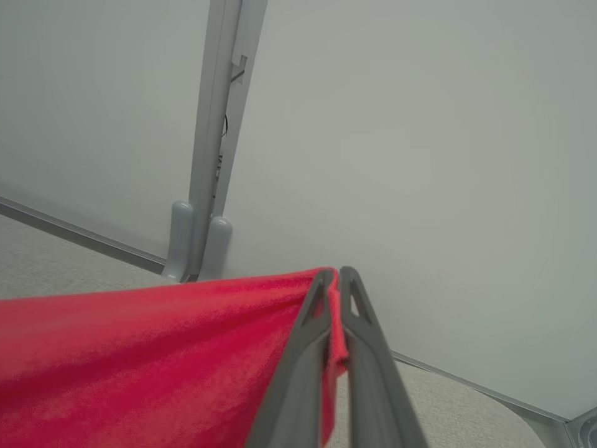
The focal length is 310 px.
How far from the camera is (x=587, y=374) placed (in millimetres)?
549

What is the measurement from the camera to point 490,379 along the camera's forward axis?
615 mm

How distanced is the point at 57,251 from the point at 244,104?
296 mm

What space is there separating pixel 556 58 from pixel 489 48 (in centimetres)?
8.1

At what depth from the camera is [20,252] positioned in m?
0.264

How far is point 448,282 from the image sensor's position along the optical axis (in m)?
0.521

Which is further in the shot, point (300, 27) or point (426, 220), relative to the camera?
point (426, 220)

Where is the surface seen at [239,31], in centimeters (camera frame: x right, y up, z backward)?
(-7.5, 24.7, -42.0)

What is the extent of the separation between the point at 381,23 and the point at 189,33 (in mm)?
249

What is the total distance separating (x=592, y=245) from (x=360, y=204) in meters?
0.373

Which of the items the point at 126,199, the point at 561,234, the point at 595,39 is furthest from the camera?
the point at 126,199

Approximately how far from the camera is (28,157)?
1.963ft

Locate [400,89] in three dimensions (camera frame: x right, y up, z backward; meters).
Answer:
(0.132, 0.175, -0.402)

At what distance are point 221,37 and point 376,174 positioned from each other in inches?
10.89

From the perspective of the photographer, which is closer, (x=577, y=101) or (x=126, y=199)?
(x=577, y=101)

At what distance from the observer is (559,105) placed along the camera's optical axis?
1.185ft

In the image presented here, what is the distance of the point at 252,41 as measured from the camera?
16.61 inches

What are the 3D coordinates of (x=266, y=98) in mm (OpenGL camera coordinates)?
(-45, 175, -450)

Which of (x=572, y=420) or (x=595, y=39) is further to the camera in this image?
(x=572, y=420)

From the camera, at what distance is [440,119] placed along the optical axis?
1.327 ft

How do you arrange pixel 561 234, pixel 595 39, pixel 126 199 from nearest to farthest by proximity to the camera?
1. pixel 595 39
2. pixel 561 234
3. pixel 126 199

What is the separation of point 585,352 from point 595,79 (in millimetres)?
514

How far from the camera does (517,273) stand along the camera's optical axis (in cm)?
48.1
